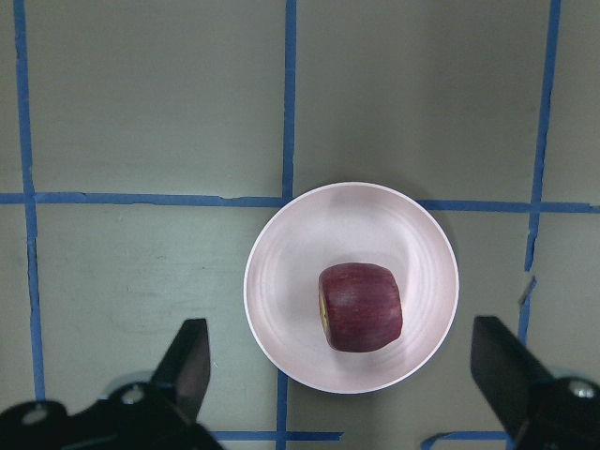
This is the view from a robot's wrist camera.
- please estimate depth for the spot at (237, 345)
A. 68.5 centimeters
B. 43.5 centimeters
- B
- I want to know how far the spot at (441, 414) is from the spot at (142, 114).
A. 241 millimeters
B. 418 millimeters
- B
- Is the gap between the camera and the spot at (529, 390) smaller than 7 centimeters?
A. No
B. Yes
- A
